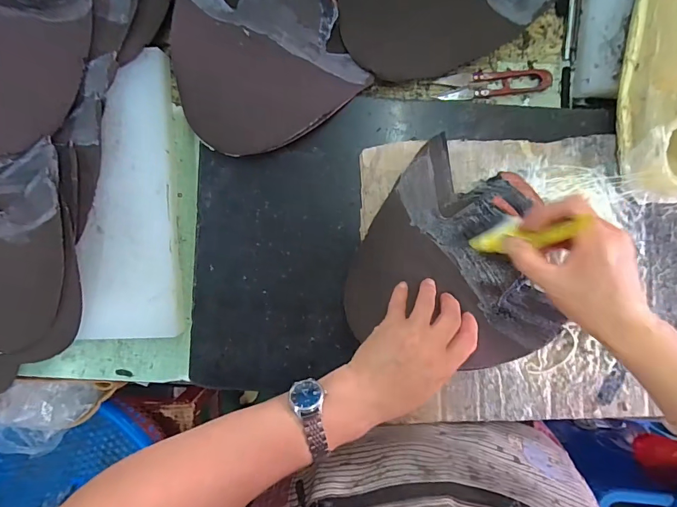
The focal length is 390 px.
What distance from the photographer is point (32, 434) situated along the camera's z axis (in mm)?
504

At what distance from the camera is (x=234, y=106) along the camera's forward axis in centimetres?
39.0

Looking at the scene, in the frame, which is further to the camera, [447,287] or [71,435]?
[71,435]

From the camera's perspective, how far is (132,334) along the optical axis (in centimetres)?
41.1

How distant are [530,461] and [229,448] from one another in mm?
279

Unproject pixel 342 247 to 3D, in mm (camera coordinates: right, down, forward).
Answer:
(4, -6, 398)

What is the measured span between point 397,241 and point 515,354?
6.14 inches

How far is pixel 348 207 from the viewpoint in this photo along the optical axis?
0.393 m

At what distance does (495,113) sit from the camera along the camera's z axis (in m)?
0.390

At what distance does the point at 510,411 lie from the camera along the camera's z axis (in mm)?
391

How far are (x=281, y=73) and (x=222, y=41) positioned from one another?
6.6 centimetres

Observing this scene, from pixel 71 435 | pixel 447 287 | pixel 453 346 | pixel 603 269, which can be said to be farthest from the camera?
pixel 71 435

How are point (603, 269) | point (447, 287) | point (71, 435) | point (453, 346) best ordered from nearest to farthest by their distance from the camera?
point (603, 269)
point (453, 346)
point (447, 287)
point (71, 435)

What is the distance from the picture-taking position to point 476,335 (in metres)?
0.350

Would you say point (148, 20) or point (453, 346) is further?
point (148, 20)

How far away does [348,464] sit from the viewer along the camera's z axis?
0.340m

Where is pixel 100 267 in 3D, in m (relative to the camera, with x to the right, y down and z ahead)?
(-0.245, 0.014, 0.406)

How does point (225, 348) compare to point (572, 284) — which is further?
point (225, 348)

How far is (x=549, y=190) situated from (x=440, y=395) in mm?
225

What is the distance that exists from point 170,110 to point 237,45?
0.329 feet

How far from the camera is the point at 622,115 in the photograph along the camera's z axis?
36.2cm

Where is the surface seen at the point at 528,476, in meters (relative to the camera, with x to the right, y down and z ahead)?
(0.165, 0.194, 0.343)

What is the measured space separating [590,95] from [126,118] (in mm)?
464
